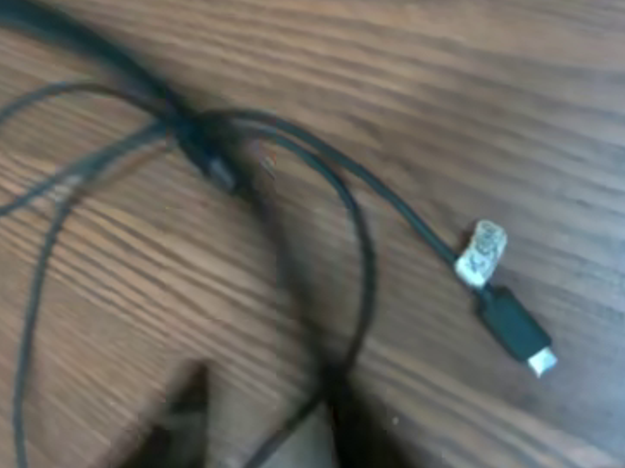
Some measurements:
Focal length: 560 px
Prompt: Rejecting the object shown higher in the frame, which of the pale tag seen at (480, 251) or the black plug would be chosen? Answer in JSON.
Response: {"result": "the black plug"}

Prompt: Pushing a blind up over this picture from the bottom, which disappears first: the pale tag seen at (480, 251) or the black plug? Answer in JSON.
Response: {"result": "the black plug"}

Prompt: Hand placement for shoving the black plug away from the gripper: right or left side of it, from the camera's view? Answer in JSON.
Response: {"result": "left"}

